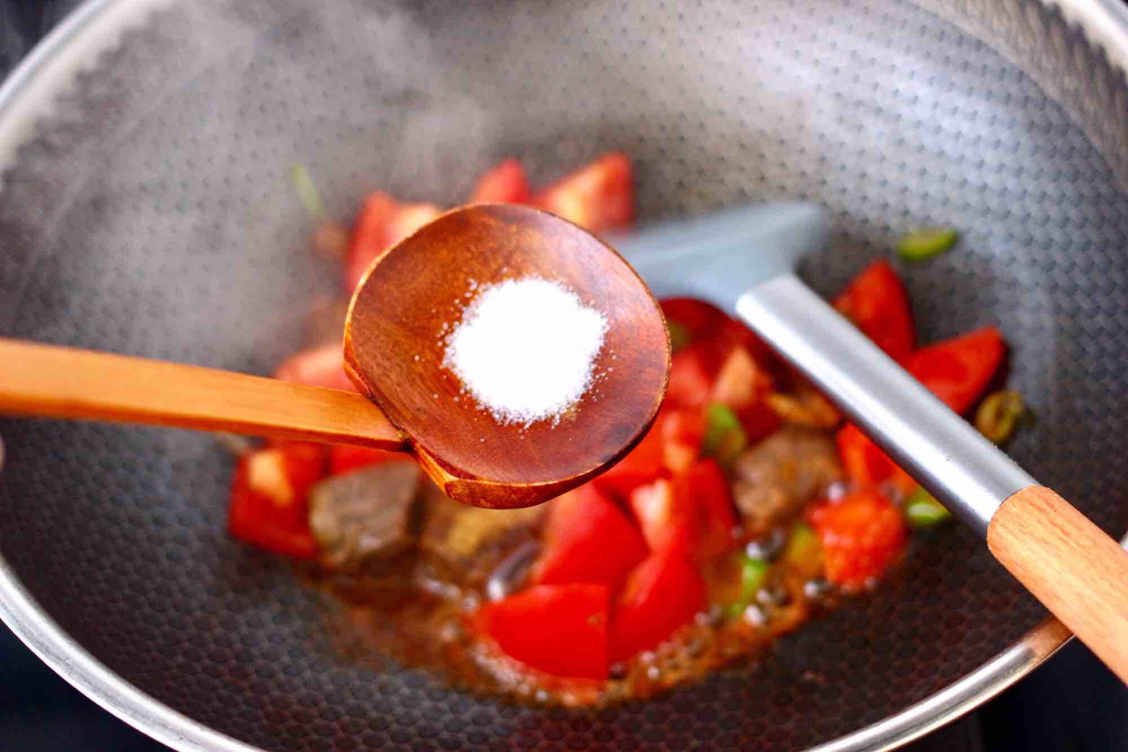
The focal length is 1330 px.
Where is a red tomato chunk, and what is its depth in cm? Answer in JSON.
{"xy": [553, 628], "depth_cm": 34.4}
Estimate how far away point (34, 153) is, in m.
0.35
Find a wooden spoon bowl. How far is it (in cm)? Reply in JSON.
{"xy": [434, 391], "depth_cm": 28.8}
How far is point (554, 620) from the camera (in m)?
0.34
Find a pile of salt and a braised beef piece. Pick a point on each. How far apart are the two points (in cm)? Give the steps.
Pile of salt: at (525, 349), depth ~ 29.2 cm
Braised beef piece: at (468, 530), depth ~ 37.4 cm
Offset in the image plane ~ 5.2 cm
Depth offset = 37.4 - 29.2 = 8.2 cm
Distance = sqrt(offset in the image plane**2 + depth offset**2) = sqrt(5.2**2 + 8.2**2) = 9.7 cm
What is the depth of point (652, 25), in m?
0.40
